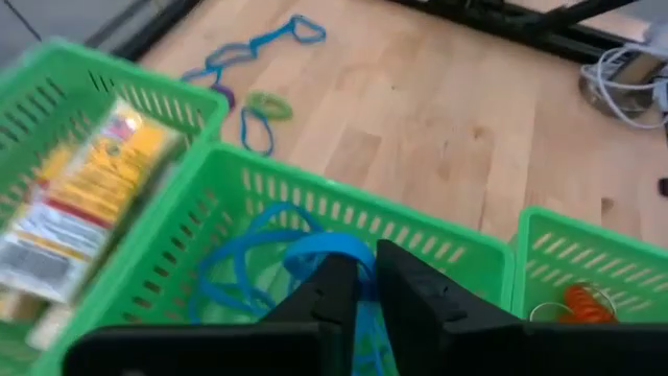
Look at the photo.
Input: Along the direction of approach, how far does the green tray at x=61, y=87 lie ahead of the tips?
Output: approximately 10.7 cm
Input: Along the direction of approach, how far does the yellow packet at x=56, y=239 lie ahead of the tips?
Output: approximately 2.1 cm
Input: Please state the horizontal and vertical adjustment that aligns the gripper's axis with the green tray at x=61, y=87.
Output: left 17.1 cm, up 4.6 cm
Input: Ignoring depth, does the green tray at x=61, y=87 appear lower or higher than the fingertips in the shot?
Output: higher
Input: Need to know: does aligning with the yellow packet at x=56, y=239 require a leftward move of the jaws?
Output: yes
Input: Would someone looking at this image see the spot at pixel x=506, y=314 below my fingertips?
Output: yes
